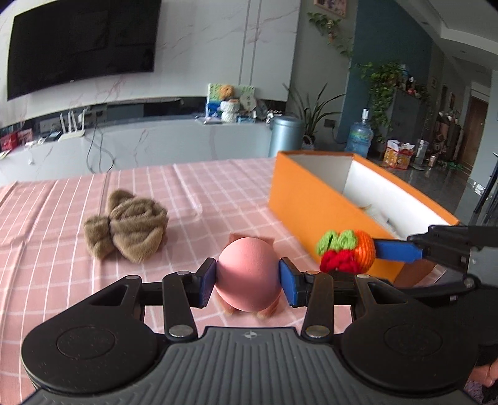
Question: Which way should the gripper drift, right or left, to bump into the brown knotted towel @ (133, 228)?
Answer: left

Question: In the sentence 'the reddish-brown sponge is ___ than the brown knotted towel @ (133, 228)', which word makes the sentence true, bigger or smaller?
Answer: smaller

